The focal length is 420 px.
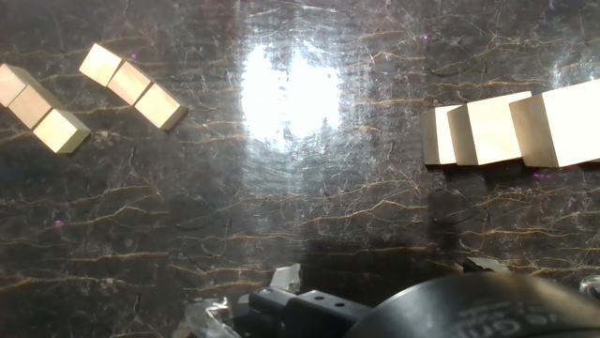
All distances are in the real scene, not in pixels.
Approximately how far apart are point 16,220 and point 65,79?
0.490 feet

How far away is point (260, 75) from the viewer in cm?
42.2

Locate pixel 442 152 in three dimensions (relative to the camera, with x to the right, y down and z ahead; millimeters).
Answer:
(120, -17, 374)

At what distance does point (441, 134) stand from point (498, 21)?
142mm

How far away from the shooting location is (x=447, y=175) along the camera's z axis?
423 millimetres

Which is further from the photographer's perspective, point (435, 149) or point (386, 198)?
point (386, 198)

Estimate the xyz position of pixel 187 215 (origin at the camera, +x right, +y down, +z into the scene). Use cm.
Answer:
(-11.8, 4.4, 42.6)

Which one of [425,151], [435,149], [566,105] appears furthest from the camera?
[425,151]

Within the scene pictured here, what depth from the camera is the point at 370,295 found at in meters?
0.427

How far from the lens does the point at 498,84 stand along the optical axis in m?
0.421

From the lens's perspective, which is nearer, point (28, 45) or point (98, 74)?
point (98, 74)

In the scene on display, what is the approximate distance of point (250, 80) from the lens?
422mm

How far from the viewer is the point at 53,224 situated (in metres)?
0.427

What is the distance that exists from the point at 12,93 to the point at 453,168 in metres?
0.425

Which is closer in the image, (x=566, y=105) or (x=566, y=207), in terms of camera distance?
(x=566, y=105)

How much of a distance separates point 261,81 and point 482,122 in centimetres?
21.0

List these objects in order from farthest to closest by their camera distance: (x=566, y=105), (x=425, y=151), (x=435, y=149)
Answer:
(x=425, y=151) > (x=435, y=149) > (x=566, y=105)

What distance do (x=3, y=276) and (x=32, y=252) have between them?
0.131ft

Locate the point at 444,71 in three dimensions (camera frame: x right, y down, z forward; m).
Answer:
(0.137, -0.099, 0.421)

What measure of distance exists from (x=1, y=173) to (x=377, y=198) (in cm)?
37.7

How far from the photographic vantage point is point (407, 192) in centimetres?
42.4

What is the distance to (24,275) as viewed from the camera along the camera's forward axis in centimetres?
42.8

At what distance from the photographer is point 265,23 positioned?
16.56 inches
